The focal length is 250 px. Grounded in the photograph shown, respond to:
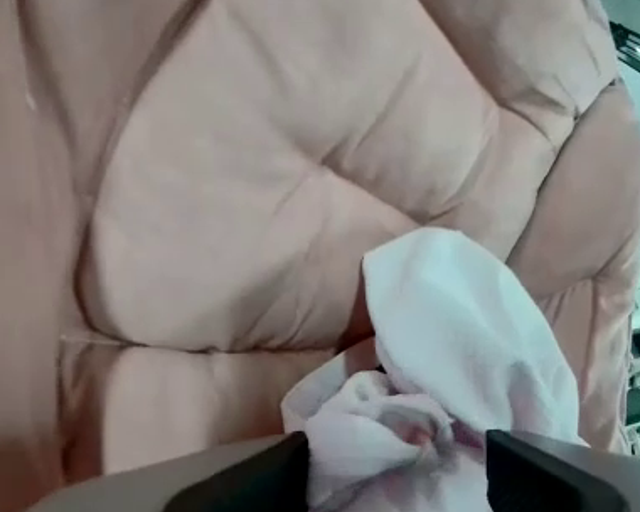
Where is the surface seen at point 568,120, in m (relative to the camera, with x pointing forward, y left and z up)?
(0.193, -0.261, 0.178)

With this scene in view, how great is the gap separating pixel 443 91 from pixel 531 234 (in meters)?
0.185

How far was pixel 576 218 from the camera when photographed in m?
0.199

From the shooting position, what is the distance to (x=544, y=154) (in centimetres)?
20.6

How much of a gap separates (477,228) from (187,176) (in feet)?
0.752

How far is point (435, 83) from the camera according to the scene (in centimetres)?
16.9

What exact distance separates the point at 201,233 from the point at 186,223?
0.40 inches

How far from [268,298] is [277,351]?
58 mm

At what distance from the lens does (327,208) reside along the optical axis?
185 mm

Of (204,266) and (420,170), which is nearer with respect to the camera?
(204,266)

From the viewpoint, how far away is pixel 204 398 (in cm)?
16.2

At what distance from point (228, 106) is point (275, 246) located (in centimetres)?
8.4

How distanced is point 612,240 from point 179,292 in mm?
412

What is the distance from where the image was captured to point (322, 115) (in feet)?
0.514

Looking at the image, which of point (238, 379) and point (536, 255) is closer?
point (238, 379)

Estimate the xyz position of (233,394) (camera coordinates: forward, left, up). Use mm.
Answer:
(173, 69, -97)

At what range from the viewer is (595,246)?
184mm

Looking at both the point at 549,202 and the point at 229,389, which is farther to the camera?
the point at 549,202

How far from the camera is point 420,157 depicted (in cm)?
18.7

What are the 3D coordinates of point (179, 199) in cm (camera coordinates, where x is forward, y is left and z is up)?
(14.3, 7.7, 3.2)

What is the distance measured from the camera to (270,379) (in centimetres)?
19.4
